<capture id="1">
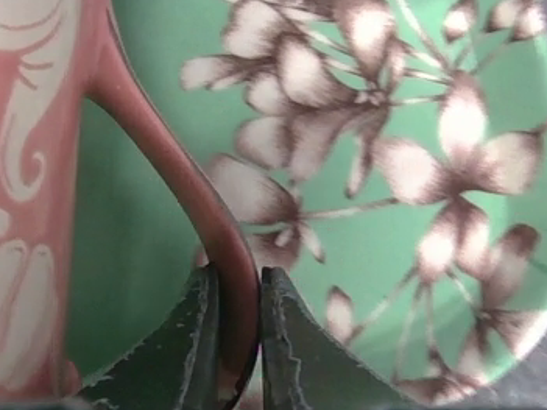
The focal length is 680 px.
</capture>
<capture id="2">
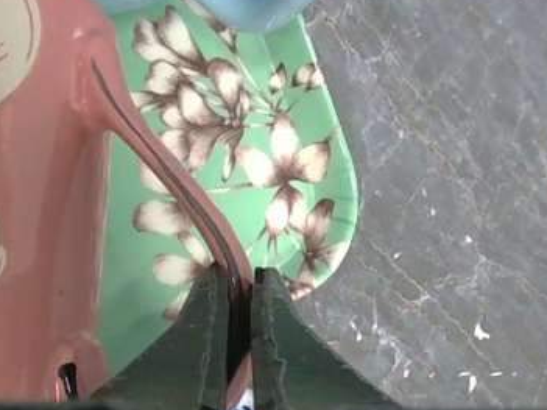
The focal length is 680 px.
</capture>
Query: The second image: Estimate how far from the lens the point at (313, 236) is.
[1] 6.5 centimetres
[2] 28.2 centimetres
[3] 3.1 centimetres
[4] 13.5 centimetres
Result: 2
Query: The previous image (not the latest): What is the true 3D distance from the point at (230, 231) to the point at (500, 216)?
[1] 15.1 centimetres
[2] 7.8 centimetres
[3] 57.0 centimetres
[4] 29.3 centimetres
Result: 2
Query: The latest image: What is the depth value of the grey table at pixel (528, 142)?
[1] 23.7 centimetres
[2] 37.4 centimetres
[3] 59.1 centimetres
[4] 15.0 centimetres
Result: 2
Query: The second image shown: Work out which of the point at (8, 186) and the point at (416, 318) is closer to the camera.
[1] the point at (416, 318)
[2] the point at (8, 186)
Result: 2
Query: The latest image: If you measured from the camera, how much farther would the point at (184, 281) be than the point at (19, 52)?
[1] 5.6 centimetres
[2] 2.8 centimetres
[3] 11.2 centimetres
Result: 3
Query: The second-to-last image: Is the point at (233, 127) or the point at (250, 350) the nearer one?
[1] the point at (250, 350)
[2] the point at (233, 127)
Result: 1
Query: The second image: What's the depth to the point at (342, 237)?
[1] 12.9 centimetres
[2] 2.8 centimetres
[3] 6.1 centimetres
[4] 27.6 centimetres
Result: 4
